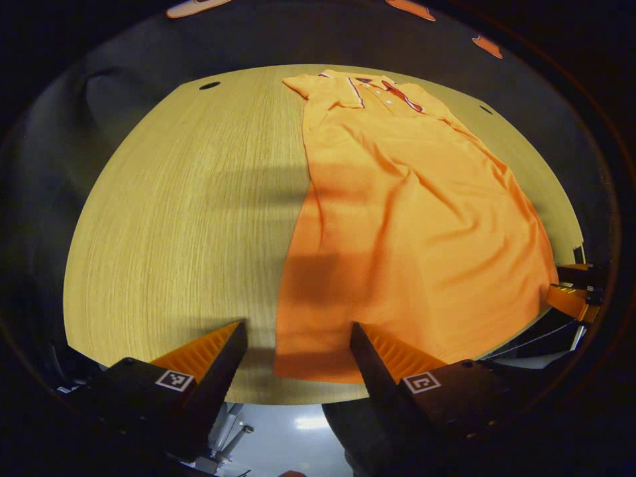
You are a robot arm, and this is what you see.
The z-distance from the camera to the spot at pixel (364,166) is 21cm.
The scene depth at the table at (179,218) is 18cm.
The photo places the spot at pixel (124,186) at a depth of 20cm.
The camera is separated from the orange shirt at (405,218) by 18cm.
The scene depth at the spot at pixel (206,257) is 17cm.
Along the camera's viewing axis, the spot at pixel (153,215) is 18cm out.
